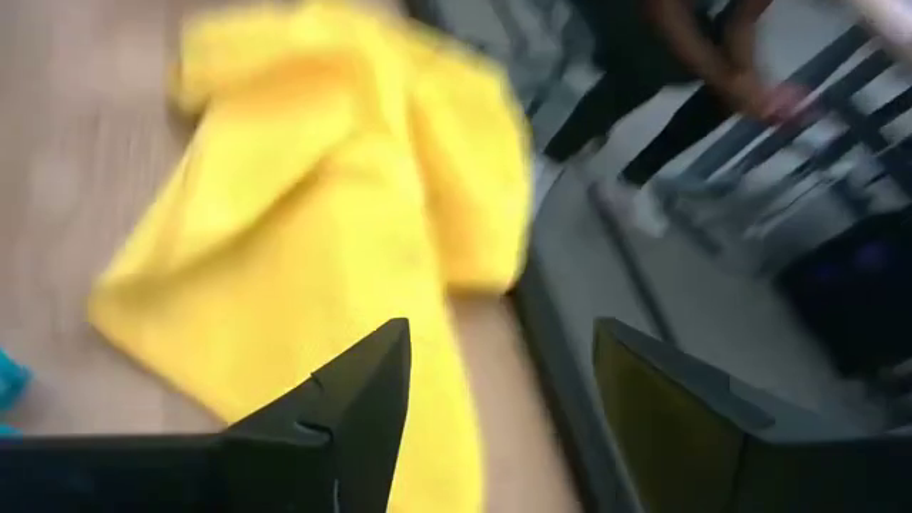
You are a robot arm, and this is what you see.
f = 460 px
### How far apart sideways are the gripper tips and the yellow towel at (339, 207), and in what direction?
Left: 5.8 centimetres.

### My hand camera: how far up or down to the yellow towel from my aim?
Up: 1.0 centimetres.

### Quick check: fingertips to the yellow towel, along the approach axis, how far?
~8.4 centimetres.

